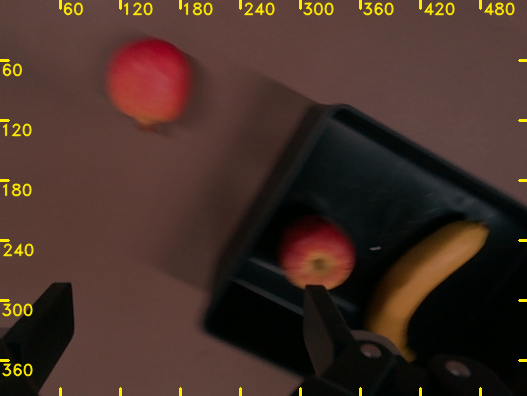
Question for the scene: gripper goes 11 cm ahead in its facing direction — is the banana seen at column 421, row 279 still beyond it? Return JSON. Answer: {"estimate": true}
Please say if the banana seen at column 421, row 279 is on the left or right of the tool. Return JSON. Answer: {"estimate": "right"}
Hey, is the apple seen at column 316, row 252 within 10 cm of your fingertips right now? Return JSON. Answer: {"estimate": false}
